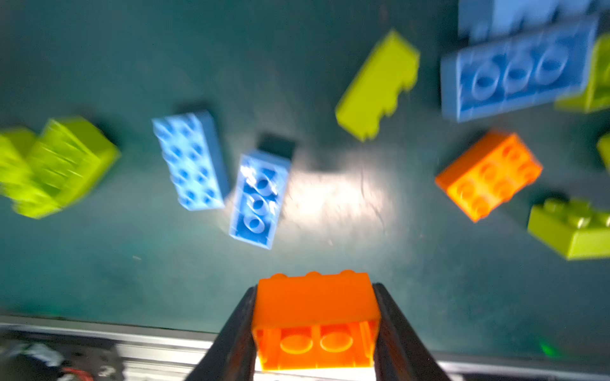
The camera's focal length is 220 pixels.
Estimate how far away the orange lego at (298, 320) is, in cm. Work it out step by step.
Actual span ≈ 4.2 cm
Endpoints: (252, 322), (380, 317)
Span in the image = √((380 - 252)² + (322 - 317)²) = 128 px
Depth = focal length · actual span / span in the image = 220 · 4.2 / 128 = 7.2 cm
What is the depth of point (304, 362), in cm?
7.4
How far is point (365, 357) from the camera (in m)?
0.066
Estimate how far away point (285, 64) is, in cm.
14.5
